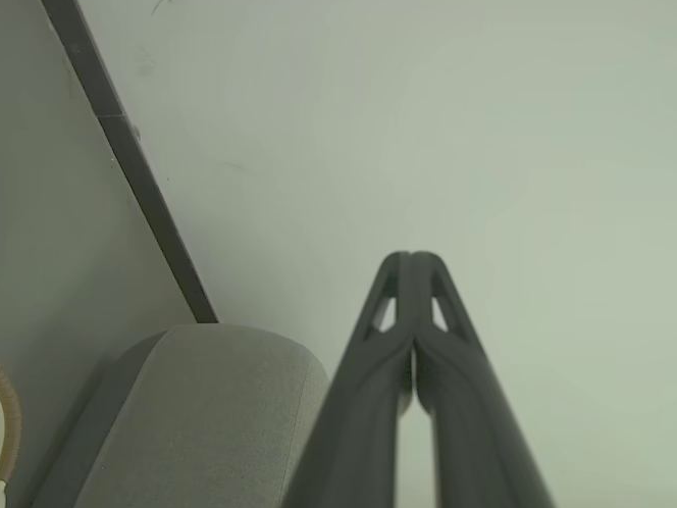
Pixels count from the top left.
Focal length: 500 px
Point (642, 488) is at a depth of 1180 mm.
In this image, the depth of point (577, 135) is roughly 720 mm.
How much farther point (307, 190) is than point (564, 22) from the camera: 219 mm.
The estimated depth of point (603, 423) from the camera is 1070 mm.
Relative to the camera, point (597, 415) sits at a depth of 1057 mm.
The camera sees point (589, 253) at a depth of 830 mm.
